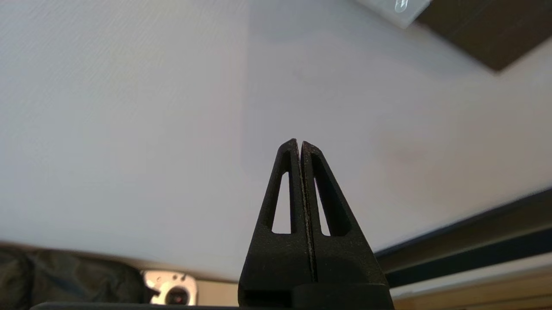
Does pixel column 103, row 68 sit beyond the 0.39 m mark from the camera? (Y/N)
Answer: N
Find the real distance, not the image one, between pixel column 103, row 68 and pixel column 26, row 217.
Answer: ~30.2 cm
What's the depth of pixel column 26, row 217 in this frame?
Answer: ~35.8 cm
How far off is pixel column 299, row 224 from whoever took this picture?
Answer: ~8.6 cm
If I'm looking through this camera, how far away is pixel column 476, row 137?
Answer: ~24.4 cm
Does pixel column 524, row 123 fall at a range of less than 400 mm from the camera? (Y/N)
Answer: Y
